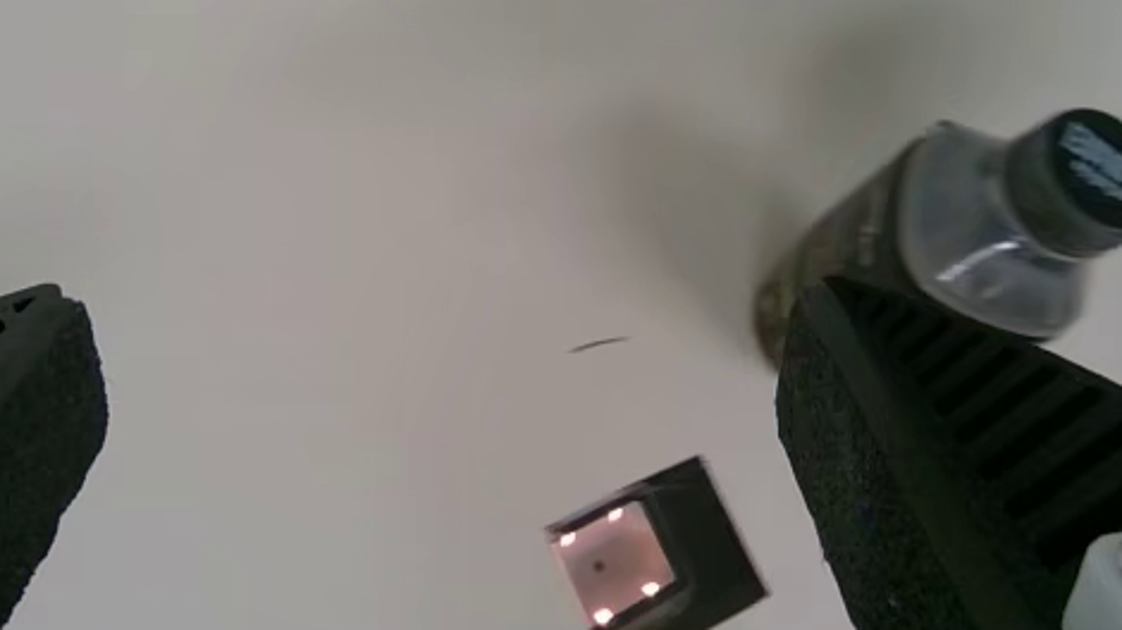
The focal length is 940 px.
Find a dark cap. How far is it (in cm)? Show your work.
Location: (1082, 175)
Endpoints: (1053, 120), (1116, 246)
Apparent span = √((1116 - 1053)² + (246 - 120)²) = 141 px
True span ≈ 3.8 cm
Depth = focal length · true span / apparent span = 940 · 3.8 / 141 = 25.3 cm
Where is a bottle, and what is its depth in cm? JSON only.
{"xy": [975, 223], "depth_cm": 27.3}
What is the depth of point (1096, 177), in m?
0.251
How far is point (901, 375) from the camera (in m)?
0.095
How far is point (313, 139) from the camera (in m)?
0.390
